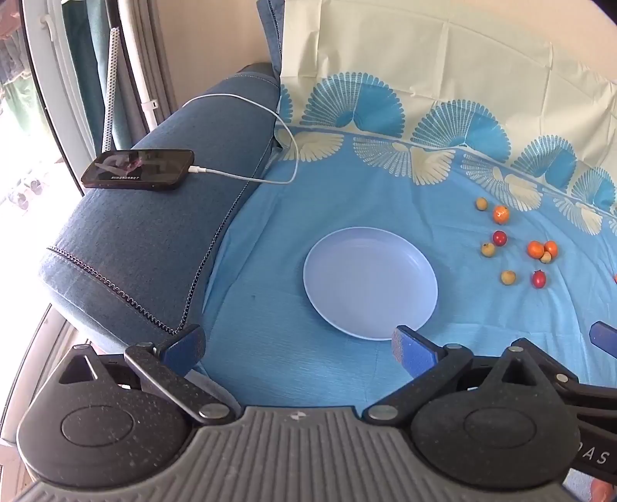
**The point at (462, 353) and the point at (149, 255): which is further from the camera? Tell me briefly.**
The point at (149, 255) sits farther back.

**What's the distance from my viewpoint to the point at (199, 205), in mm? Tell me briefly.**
362 millimetres from the camera.

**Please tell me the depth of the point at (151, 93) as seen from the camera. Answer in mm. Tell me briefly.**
Roughly 640 millimetres.

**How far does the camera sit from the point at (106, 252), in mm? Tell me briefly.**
251 millimetres.

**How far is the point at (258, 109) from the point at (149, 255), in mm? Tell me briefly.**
Approximately 406 millimetres.

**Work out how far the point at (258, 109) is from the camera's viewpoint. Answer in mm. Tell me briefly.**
I'd estimate 536 millimetres.

